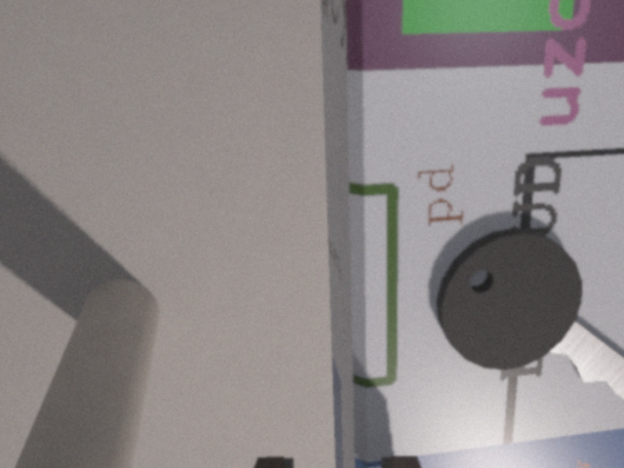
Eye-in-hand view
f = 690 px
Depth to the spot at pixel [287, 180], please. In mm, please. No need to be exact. 846 mm.
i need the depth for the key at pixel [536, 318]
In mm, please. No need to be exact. 113 mm.
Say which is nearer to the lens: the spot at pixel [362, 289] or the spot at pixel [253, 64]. The spot at pixel [362, 289].
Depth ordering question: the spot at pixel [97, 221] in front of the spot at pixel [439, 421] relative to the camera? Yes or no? No.
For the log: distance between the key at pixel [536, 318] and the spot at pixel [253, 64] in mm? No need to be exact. 723 mm.
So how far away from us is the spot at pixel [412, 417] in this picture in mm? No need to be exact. 120 mm.
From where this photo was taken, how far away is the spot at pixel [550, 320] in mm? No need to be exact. 114 mm.
